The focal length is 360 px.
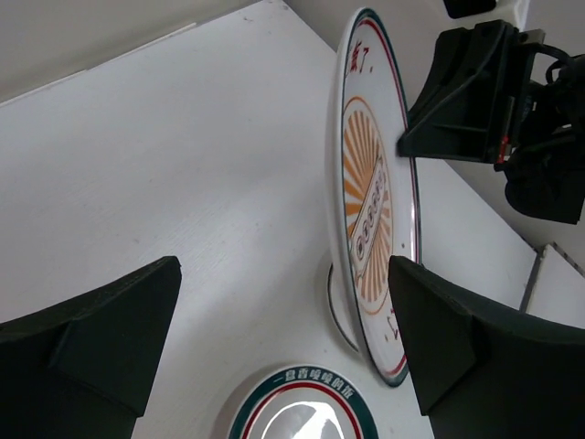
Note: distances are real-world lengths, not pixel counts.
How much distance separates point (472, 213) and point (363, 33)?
0.572 metres

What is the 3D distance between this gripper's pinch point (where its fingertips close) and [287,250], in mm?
315

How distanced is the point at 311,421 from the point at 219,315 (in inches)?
6.04

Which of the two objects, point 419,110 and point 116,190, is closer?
point 419,110

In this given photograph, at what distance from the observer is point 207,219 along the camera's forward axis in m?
0.435

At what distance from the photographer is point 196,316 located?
0.387 meters

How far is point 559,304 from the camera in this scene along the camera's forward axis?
632mm

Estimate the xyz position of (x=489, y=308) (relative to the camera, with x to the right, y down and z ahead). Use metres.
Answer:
(0.047, 0.021, 0.087)

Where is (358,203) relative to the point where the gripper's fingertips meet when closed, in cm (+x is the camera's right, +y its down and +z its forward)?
(3.7, -2.6, 2.4)

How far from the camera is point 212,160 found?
18.51 inches

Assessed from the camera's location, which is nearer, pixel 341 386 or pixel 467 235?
pixel 341 386

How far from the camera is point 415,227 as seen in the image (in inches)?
10.20

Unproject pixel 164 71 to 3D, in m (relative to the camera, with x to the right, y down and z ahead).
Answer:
(-0.181, -0.213, 0.495)

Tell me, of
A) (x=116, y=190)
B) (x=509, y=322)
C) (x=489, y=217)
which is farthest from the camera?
(x=489, y=217)

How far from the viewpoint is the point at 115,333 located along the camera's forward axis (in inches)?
3.92

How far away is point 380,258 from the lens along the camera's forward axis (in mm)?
206

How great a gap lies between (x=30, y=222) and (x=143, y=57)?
0.891 feet

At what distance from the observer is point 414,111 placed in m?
0.256

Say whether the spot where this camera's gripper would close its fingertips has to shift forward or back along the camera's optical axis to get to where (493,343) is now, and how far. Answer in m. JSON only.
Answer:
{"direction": "back", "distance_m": 0.079}

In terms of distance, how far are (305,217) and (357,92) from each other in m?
0.319

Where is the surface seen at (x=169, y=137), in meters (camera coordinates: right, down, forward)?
(-0.161, -0.111, 0.457)

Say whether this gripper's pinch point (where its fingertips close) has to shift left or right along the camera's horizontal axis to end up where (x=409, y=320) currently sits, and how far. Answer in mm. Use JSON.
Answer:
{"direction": "right", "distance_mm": 45}

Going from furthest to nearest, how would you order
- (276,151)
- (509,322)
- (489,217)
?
(489,217)
(276,151)
(509,322)

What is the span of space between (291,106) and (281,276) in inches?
10.98

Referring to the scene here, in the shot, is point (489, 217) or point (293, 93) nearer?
point (293, 93)

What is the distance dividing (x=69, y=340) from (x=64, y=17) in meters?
0.441

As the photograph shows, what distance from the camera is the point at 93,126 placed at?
42.3cm
